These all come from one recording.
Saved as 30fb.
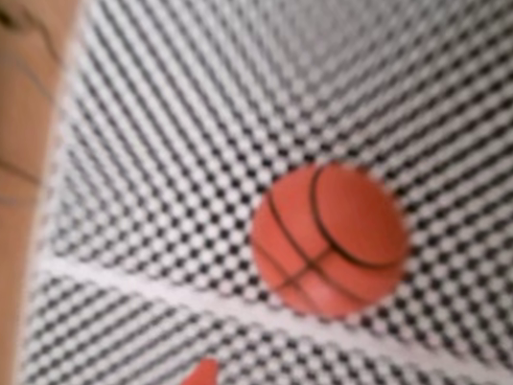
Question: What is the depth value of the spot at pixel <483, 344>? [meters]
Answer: Around 0.170 m

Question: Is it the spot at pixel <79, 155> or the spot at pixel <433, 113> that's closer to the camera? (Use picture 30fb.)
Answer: The spot at pixel <433, 113>

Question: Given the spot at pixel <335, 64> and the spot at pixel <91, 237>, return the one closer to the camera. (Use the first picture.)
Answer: The spot at pixel <335, 64>

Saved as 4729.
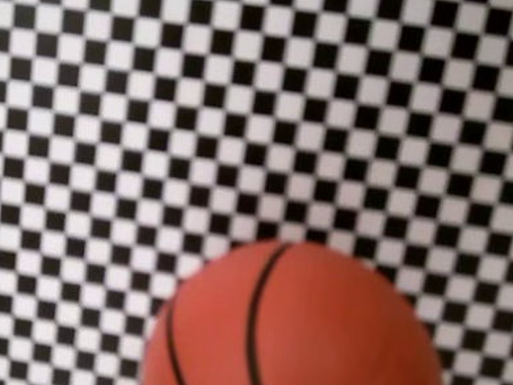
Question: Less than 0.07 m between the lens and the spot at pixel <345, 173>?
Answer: Nope

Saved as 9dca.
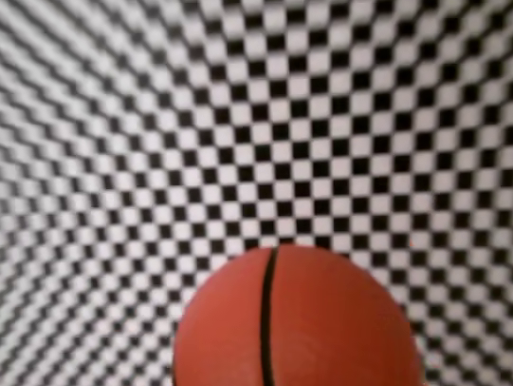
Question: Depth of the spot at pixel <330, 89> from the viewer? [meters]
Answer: Around 0.122 m

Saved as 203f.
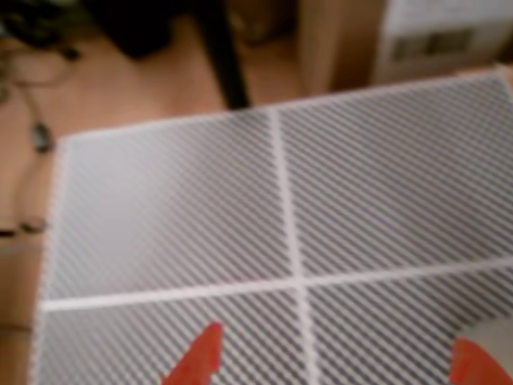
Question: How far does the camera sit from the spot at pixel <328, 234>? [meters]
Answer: Around 0.294 m

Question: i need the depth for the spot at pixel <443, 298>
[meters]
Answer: Around 0.262 m

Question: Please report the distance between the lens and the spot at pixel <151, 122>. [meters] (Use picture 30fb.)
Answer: Around 0.197 m

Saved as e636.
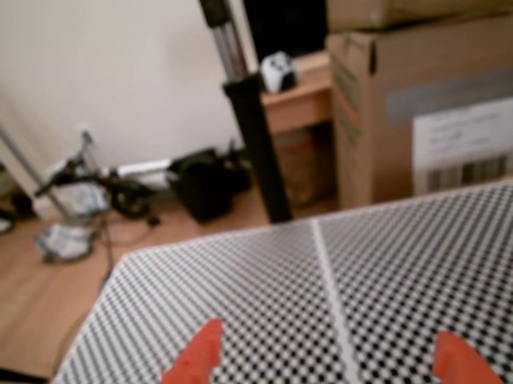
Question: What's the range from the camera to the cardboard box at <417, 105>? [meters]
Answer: Around 0.457 m

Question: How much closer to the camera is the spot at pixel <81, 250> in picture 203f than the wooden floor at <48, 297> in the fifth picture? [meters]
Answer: 0.938 m

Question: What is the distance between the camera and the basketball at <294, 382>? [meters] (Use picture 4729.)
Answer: Around 0.090 m

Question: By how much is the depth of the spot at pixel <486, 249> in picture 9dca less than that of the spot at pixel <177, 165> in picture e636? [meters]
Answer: 1.154 m

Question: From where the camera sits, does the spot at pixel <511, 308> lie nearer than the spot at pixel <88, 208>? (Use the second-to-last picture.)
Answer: Yep

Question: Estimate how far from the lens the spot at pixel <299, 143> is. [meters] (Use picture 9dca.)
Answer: Around 0.127 m

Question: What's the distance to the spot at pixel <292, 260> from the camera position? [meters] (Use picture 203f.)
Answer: Around 0.289 m

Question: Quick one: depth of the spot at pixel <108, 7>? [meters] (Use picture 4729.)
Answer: Around 0.124 m

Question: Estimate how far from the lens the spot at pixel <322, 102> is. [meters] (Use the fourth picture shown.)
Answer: Around 0.352 m

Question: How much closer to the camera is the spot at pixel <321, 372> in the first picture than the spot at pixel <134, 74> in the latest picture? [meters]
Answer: 0.882 m

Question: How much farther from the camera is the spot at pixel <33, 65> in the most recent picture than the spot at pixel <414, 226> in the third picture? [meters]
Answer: 0.903 m

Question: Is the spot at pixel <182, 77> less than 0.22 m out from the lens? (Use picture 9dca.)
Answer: Yep

